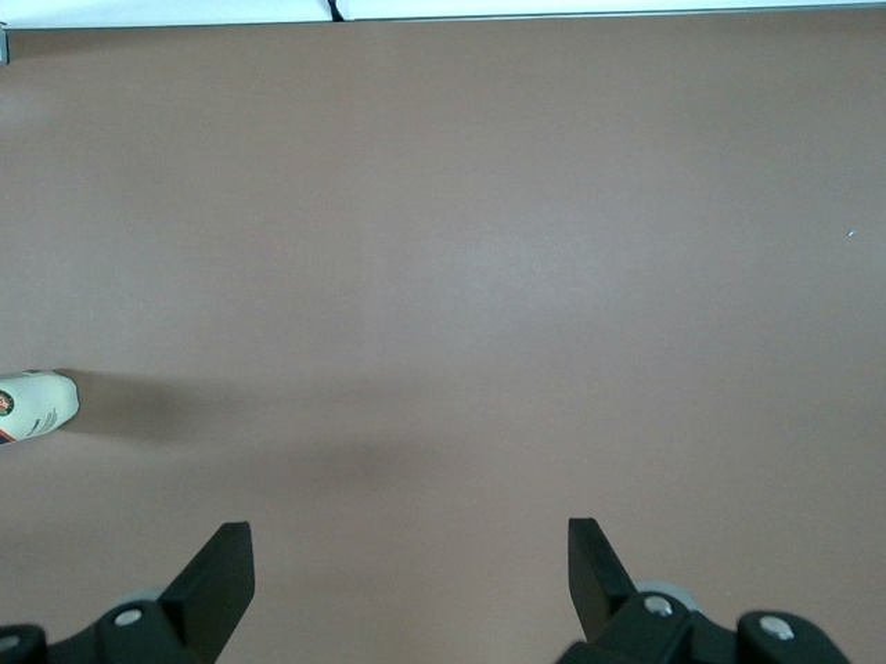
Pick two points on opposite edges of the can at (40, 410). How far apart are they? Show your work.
Physical span ≈ 7.1 cm
Opposite edges: (40, 371), (40, 435)
Apparent span = 435 − 371 = 64 px
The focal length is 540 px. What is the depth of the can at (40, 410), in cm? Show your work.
Depth = focal length × physical span / apparent span = 540 × 7.1 / 64 = 59.9 cm
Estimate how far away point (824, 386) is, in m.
0.643
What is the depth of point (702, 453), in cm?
64.6
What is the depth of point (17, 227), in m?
0.627
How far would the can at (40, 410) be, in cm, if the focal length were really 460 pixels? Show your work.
Depth = focal length × physical span / apparent span = 460 × 7.1 / 64 = 51.0 cm
